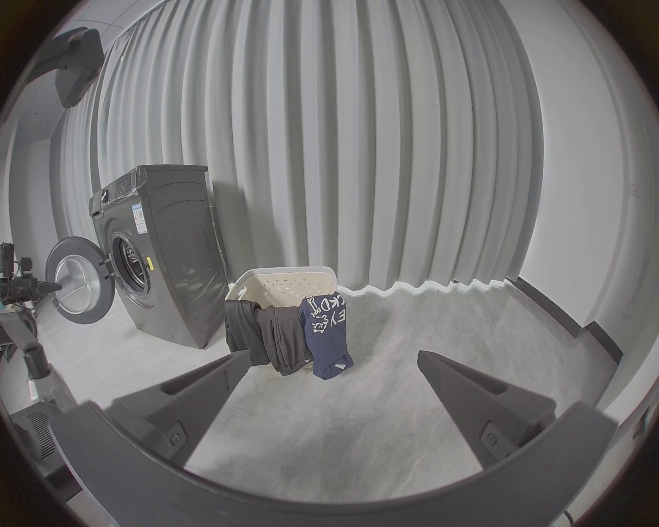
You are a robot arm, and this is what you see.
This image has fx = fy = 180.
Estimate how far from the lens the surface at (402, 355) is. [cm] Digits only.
70.6
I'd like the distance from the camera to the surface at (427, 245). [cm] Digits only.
102.1
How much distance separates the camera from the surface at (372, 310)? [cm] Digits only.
100.4
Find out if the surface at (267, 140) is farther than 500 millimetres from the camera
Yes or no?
yes
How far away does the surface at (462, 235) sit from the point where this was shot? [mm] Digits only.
973
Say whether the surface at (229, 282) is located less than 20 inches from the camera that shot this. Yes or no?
no
